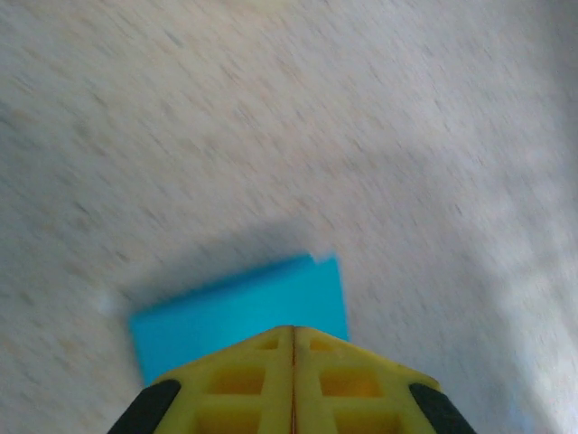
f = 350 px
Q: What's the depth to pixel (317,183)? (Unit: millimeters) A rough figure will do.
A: 205 millimetres
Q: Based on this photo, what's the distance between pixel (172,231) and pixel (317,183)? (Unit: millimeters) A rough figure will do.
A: 88 millimetres
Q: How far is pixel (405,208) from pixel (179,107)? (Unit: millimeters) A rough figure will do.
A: 161 millimetres
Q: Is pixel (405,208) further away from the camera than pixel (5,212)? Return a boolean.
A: true
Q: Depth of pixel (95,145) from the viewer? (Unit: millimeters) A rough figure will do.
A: 144 millimetres
